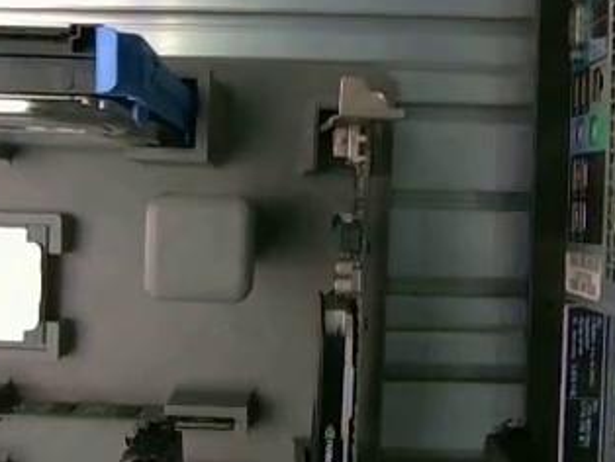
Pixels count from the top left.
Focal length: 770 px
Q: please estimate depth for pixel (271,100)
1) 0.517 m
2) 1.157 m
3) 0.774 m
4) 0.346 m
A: 4)
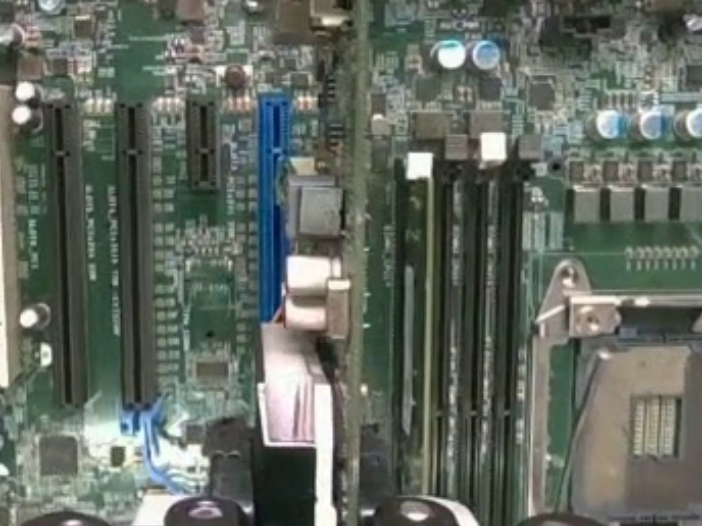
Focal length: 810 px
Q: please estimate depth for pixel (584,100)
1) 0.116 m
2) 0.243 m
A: 2)
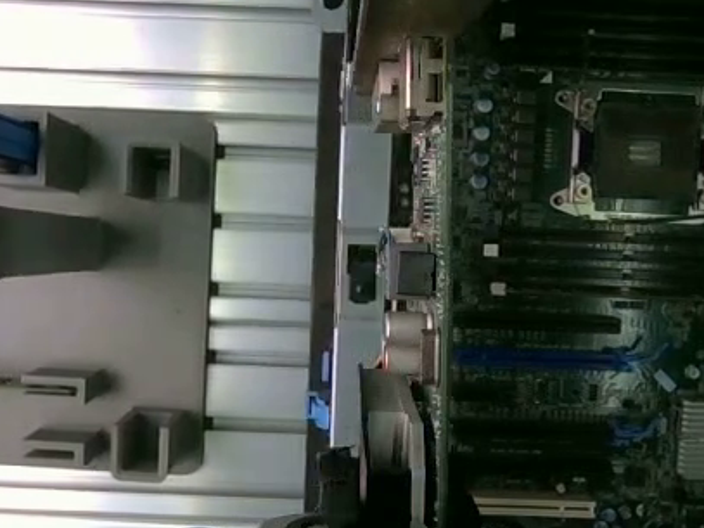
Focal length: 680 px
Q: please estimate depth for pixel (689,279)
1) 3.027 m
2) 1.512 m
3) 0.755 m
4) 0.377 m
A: 4)
